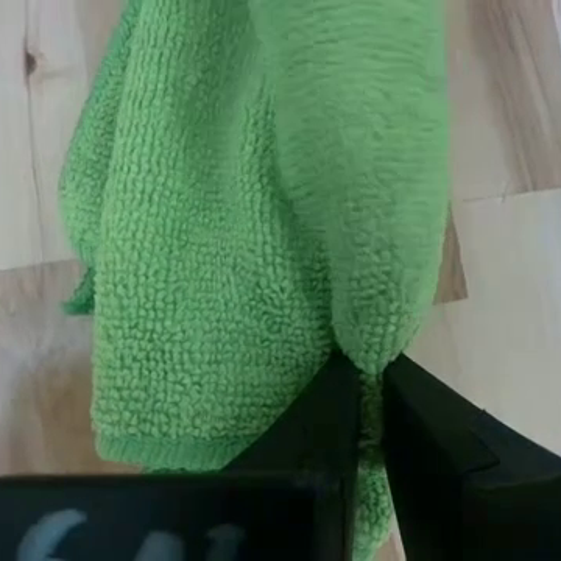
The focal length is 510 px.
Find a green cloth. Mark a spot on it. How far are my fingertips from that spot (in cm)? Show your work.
Where the fingertips would meet: at (364, 373), depth ≈ 11.0 cm
Green cloth: at (256, 176), depth ≈ 10.7 cm
Forward = object depth − fingertip depth = 10.7 − 11.0 = -0.3 cm
Right of the fingertips ≈ -2.3 cm
Down from the fingertips ≈ -4.2 cm
Straight-line distance = √(forward² + right² + down²) = √((-0.3)² + (-2.3)² + (-4.2)²) = 4.8 cm
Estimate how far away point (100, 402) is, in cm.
10.2
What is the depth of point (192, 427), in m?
0.10
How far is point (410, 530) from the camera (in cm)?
8.0
